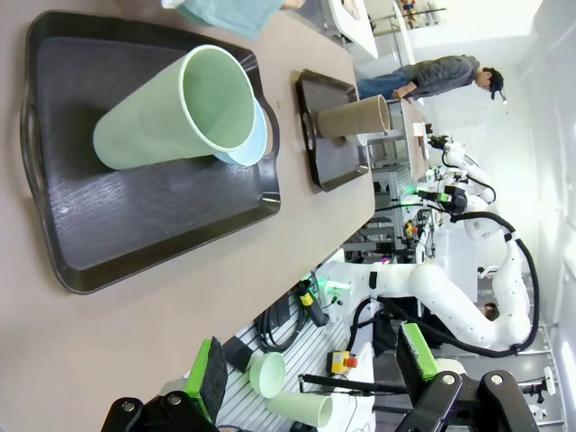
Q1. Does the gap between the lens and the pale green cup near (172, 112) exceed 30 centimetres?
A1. Nope.

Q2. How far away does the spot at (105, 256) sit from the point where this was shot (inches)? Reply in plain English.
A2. The spot at (105, 256) lies at roughly 12.0 inches from the camera.

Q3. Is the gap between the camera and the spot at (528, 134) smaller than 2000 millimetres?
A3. Nope.

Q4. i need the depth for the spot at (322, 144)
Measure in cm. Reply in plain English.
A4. From the lens, the spot at (322, 144) is about 78.5 centimetres away.

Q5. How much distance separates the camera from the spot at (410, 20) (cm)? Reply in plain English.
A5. The camera sees the spot at (410, 20) at a depth of 359.4 centimetres.

